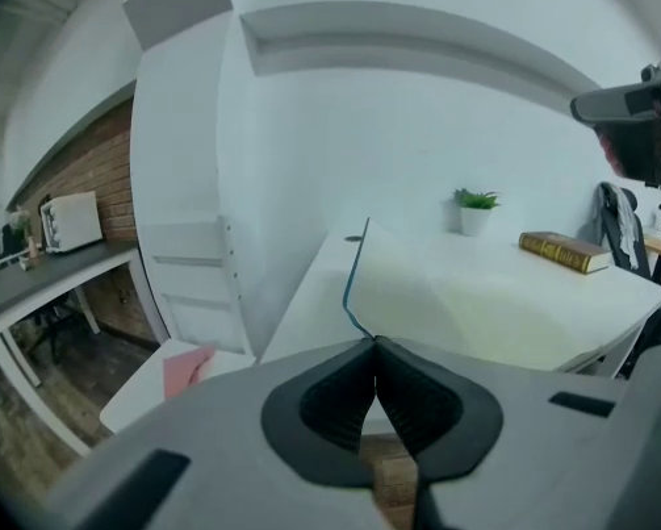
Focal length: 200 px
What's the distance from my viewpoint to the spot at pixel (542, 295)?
In camera coordinates, the spot at pixel (542, 295) has a depth of 21.8 centimetres.
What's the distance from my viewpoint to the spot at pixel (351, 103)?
In camera coordinates, the spot at pixel (351, 103) has a depth of 50.4 centimetres.
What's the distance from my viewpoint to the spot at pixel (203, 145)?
In camera coordinates, the spot at pixel (203, 145) has a depth of 43.2 centimetres.
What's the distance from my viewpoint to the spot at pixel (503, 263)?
In camera coordinates, the spot at pixel (503, 263) has a depth of 34.4 centimetres.
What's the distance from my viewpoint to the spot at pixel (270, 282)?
In camera coordinates, the spot at pixel (270, 282) has a depth of 76.8 centimetres.
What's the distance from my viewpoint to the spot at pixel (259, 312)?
In camera coordinates, the spot at pixel (259, 312) has a depth of 68.8 centimetres.
